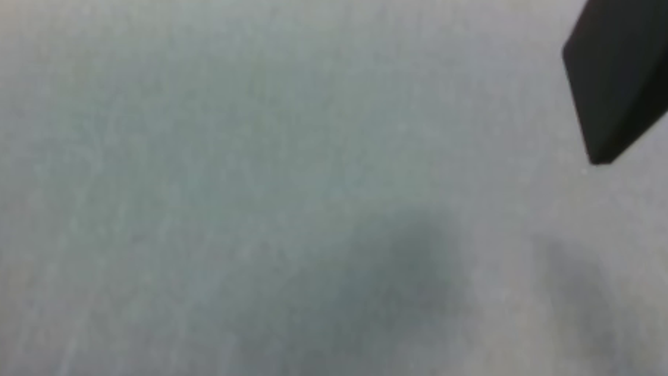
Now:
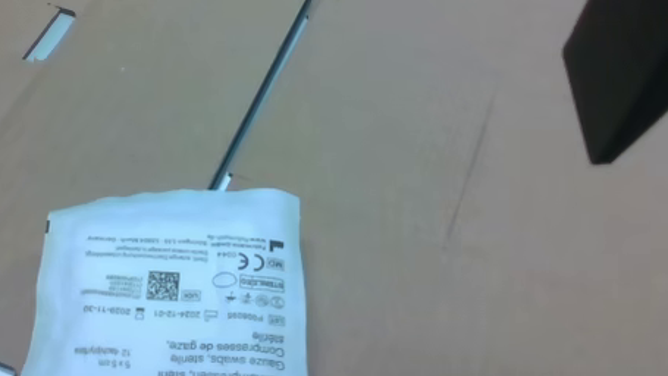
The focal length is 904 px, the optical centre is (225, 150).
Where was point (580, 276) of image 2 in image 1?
[13, 194]
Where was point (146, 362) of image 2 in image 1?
out of view
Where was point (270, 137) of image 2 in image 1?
out of view
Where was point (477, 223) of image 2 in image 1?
out of view
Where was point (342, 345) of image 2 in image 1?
out of view
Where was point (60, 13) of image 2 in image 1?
out of view
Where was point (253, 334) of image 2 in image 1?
out of view
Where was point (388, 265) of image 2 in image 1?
out of view
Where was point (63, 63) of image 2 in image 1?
out of view
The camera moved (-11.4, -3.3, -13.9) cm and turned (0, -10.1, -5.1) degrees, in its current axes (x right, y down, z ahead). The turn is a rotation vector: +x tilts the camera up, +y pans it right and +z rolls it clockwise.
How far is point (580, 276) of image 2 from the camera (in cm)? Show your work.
Match in image 1: (13, 194)
Lens distortion: small
Corrected for the turn = (13, 194) rotated by (0, 10.1, 5.1) degrees = (173, 181)
Disparity in x = 173 - 580 = -407 px
Pixels from centre = 173 - 225 = -52 px
Depth = (focal length × move right - pixels from centre × move ahead) / disparity = (904 × (-11.4) - (-52) × (-13.9)) / (-407) = (-10305.6 - 722.8) / (-407) = -11028.4 / (-407) = 27.1 cm
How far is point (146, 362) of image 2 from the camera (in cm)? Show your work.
Match in image 1: out of view, so can't triangulate
Depth by eye ≈ 22.3 cm
